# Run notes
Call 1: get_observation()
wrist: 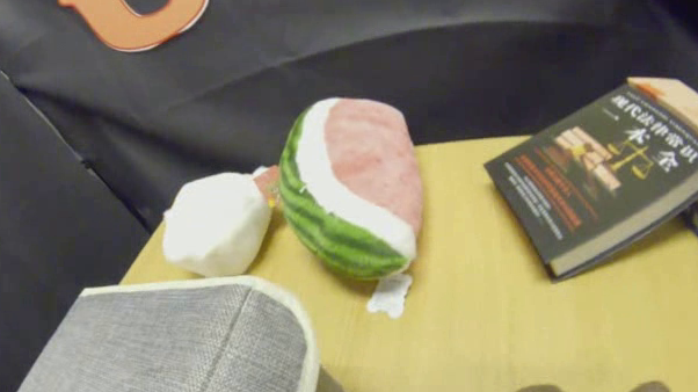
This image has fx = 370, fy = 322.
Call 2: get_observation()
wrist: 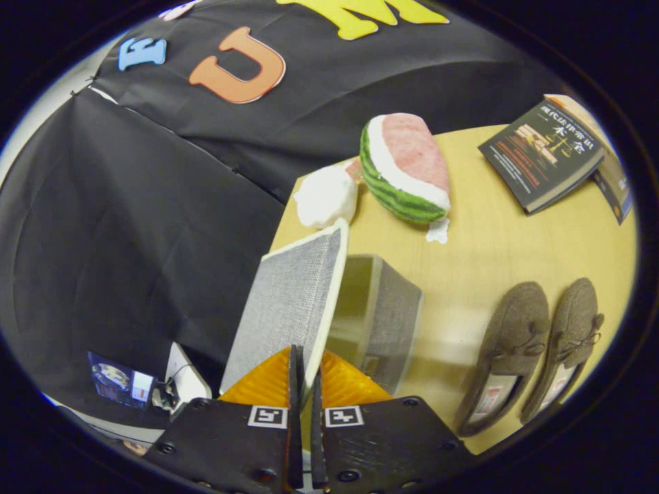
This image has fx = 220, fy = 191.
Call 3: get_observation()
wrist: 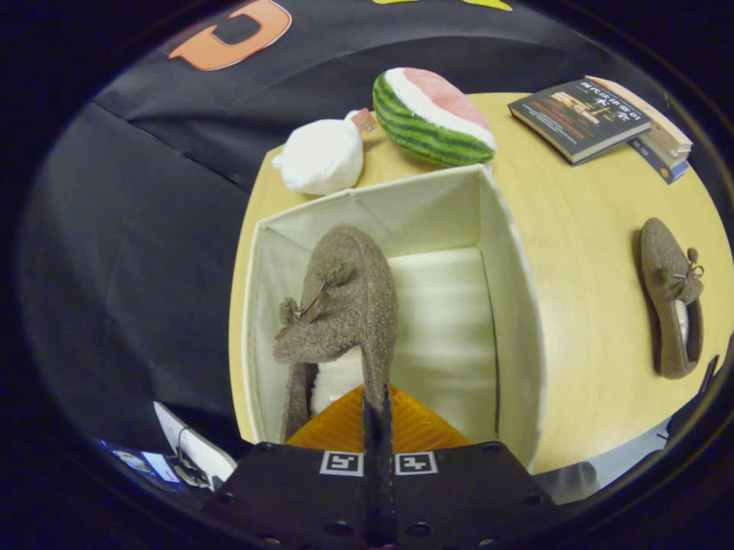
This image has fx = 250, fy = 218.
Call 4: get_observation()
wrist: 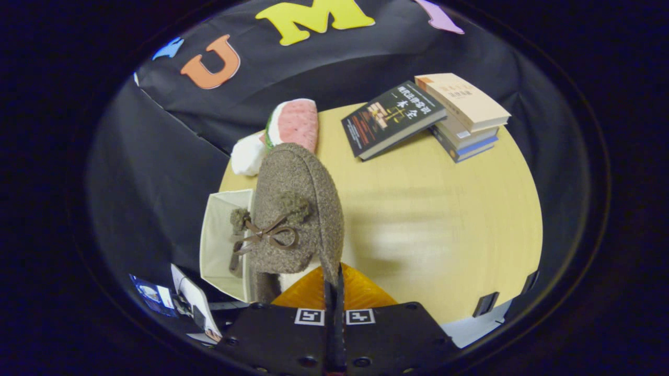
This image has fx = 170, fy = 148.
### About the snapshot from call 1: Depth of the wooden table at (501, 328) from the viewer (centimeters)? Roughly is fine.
29

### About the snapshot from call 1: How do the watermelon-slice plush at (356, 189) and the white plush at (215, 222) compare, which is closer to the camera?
watermelon-slice plush

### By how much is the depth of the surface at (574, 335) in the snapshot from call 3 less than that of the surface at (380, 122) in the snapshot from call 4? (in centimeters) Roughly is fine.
19

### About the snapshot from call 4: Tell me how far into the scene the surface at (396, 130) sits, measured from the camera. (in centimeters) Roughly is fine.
35

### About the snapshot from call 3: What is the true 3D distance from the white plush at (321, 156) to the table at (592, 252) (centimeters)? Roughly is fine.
40

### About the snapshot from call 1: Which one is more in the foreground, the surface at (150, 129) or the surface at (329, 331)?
surface at (329, 331)

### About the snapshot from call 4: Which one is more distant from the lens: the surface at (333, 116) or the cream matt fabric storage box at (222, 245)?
surface at (333, 116)

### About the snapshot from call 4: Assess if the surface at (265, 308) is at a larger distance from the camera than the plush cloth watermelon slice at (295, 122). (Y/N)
N

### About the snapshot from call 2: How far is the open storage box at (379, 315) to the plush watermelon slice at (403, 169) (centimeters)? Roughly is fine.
25

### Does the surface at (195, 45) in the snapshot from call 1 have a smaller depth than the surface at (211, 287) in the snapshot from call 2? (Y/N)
Y

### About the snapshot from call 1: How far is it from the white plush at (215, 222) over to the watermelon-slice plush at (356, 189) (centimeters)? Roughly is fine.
18

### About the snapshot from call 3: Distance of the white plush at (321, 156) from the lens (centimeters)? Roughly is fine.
32

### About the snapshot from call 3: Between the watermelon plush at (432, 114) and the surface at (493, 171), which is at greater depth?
surface at (493, 171)

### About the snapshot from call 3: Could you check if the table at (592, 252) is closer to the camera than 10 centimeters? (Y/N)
N

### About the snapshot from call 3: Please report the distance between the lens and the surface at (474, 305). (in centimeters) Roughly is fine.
25

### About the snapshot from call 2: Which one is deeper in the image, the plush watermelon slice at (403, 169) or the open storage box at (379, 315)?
plush watermelon slice

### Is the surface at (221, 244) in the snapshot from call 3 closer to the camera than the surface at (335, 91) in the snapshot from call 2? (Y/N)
N

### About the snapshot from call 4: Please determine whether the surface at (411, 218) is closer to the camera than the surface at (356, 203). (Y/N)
Y

